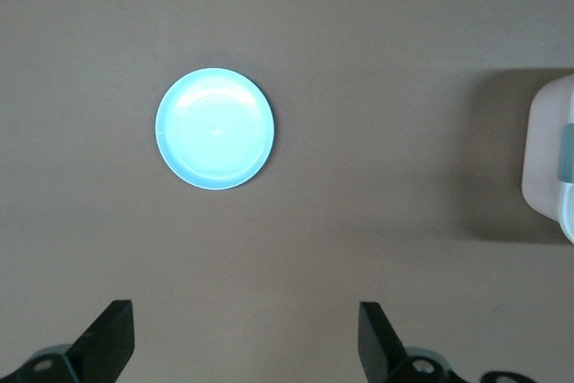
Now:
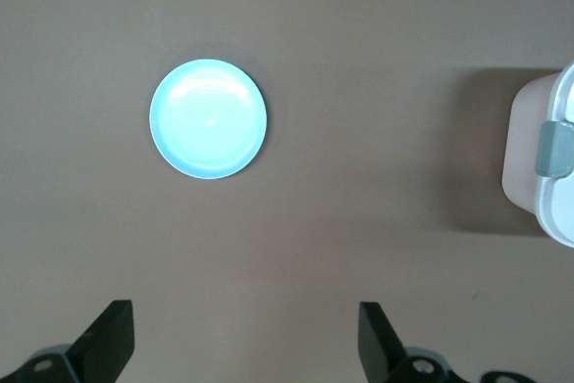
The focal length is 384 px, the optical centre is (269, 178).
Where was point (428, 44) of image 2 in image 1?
[439, 45]
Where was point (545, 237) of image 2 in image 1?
[570, 245]
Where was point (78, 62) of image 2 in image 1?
[85, 75]
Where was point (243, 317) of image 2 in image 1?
[254, 329]
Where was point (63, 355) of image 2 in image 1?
on the gripper
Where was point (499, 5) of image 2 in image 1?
[514, 3]
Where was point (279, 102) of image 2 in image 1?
[286, 109]
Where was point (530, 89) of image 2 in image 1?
[549, 90]
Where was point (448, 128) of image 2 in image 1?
[462, 132]
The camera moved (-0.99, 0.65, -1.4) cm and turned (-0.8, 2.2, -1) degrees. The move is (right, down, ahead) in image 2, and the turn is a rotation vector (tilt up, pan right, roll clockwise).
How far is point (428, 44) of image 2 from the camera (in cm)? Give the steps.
Same point in image 1: (439, 45)
Lens distortion: small
With the camera's turn undone = (439, 45) rotated by (0.8, -2.2, 1) degrees = (425, 44)
Shift in x = 425 − 428 = -3 px, too small to triangulate
Depth by eye ≈ 57.6 cm
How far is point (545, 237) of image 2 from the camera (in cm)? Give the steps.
Same point in image 1: (570, 245)
Lens distortion: small
With the camera's turn undone = (570, 245) rotated by (0.8, -2.2, 1) degrees = (545, 243)
Shift in y = 243 − 237 = 6 px, too small to triangulate
Depth by eye ≈ 60.8 cm
